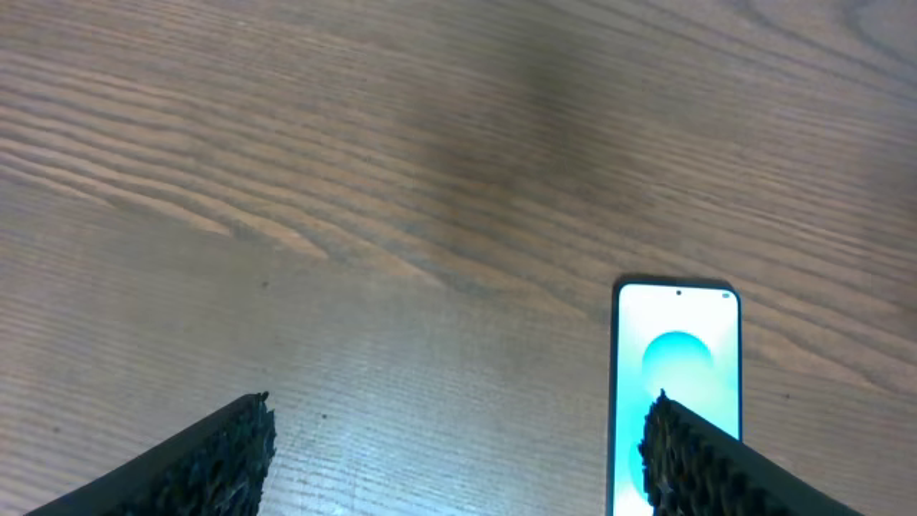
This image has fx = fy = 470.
How far forward along the gripper's pointing direction does the phone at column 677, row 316 sit relative to the gripper's fingertips? 16.5 centimeters.
Should you shift left or right to be lined up with the phone? Right.
